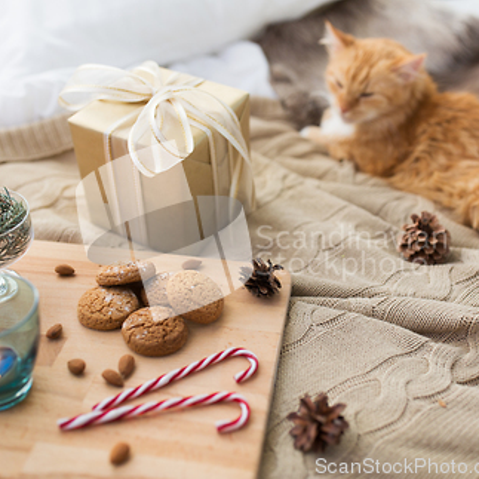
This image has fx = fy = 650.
how long is the white ribbon bow
A) 0.182m
B) 0.103m
C) 0.059m
A
Tell which is farther away: the candy cane at [162, 407] or the white ribbon bow.
A) the white ribbon bow
B) the candy cane
A
Can you measure the gift box at [159, 153] to the candy cane at [162, 407]?
A) 0.107m
B) 0.235m
B
So how long's the candy cane at [162, 407]?
A) 0.075m
B) 0.139m
B
